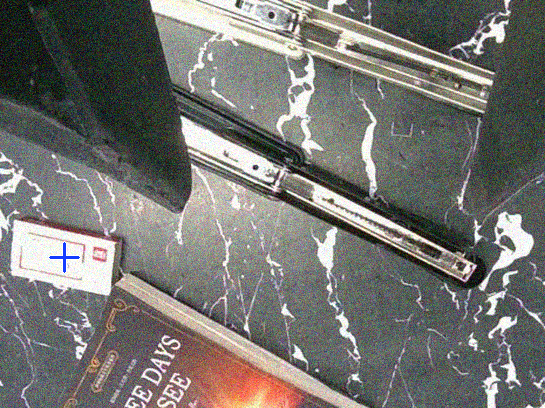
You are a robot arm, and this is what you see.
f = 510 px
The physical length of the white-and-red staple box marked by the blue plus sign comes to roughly 7.2 centimetres.
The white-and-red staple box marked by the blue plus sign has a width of 4.0 centimetres.
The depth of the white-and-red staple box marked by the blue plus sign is 33.7 centimetres.
